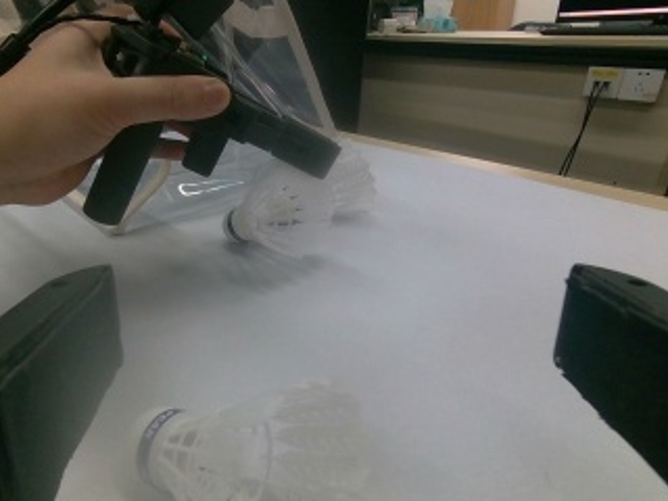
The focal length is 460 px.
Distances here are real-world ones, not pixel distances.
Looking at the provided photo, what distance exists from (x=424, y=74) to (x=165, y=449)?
1.675 metres

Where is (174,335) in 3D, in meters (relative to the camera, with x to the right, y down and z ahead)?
(-0.083, 0.044, 0.230)

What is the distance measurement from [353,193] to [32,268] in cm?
23.4

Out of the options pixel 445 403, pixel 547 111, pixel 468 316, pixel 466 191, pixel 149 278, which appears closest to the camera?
pixel 445 403

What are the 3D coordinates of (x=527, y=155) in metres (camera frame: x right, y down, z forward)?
(0.608, -0.302, 1.491)

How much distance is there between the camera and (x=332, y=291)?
0.883ft

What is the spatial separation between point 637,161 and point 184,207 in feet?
4.442

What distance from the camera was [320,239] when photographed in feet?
1.072

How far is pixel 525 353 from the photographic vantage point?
8.82 inches

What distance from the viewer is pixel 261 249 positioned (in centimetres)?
31.6

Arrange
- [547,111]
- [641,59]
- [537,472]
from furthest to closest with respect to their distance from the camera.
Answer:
[547,111] > [641,59] > [537,472]

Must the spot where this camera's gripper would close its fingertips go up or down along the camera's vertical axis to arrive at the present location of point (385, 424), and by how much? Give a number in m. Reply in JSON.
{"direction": "down", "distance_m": 0.063}

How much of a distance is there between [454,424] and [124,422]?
0.133m

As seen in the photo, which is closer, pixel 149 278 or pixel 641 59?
pixel 149 278

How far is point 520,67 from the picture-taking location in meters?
1.413

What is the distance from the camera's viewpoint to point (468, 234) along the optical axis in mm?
341

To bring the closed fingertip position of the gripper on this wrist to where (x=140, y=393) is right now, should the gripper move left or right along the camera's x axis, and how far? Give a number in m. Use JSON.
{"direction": "left", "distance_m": 0.084}

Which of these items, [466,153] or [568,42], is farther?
[466,153]

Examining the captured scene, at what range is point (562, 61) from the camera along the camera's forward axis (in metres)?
1.335

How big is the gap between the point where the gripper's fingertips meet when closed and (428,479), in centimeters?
9.5

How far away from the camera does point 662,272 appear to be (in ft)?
0.968

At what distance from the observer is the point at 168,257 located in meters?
0.302

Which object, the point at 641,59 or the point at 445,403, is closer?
the point at 445,403

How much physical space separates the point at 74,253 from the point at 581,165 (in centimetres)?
144.9

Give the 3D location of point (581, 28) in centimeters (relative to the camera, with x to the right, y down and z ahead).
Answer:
(68.9, -62.4, 132.5)

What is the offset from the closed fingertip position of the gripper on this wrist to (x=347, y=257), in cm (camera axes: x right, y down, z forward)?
(0.9, -0.1, 19.3)

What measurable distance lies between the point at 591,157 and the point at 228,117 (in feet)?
4.634
